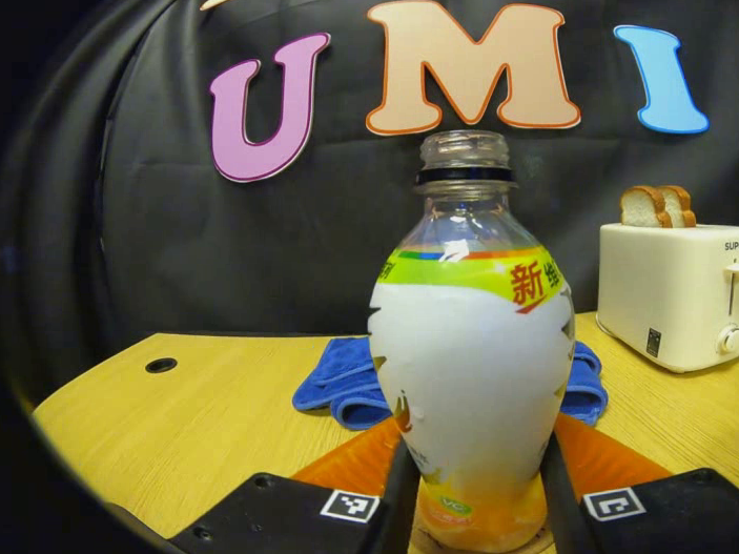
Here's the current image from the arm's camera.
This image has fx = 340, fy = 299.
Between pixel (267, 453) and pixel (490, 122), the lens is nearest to pixel (267, 453).
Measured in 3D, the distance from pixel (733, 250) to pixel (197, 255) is 89.7 centimeters.
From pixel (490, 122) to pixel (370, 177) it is 23.7 centimeters.
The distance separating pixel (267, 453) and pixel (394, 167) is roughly 50.7 centimeters.
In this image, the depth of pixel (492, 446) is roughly 8.2 centimeters.
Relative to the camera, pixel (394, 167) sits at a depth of 55.4 centimeters.
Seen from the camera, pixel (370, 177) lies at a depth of 56.8 centimeters.
